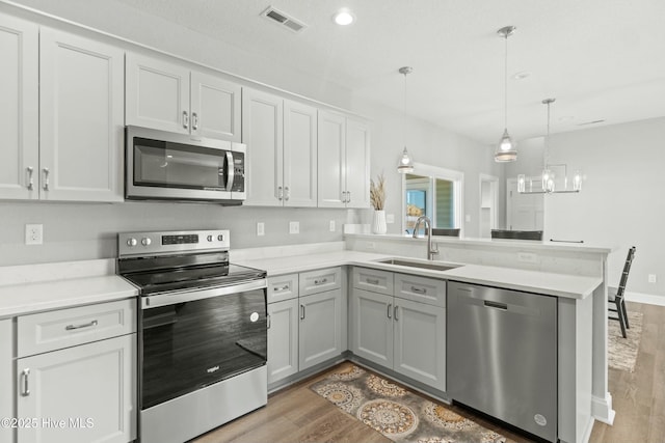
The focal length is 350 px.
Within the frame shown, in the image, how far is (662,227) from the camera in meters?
5.09

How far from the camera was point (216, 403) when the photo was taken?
2.08m

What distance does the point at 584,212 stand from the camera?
5824 millimetres

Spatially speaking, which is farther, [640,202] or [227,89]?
[640,202]

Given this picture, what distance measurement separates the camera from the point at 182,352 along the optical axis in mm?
1935

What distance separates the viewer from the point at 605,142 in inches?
222

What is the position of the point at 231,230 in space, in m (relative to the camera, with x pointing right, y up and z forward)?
(-0.84, -0.08, 2.88)

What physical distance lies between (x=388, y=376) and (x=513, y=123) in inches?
181

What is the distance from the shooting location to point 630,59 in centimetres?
319

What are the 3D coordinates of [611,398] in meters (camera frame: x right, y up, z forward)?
(1.91, -1.22, 2.38)

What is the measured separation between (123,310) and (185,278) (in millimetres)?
360

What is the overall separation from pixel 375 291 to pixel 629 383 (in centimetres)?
206

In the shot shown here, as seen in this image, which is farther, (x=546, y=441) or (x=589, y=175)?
(x=589, y=175)

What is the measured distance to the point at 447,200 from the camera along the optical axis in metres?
6.07

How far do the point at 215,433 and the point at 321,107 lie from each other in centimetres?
266

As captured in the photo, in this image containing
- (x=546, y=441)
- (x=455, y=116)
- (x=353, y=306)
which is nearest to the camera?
(x=546, y=441)

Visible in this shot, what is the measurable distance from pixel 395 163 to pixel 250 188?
2546mm

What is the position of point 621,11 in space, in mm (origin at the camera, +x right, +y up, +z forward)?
(2017, 1463, 2424)

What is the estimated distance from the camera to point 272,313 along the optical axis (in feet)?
8.00

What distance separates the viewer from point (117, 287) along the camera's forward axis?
6.01 ft

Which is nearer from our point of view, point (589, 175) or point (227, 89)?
point (227, 89)

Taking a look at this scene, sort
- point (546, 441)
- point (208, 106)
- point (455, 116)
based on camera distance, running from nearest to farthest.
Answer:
1. point (546, 441)
2. point (208, 106)
3. point (455, 116)

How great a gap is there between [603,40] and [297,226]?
302 cm
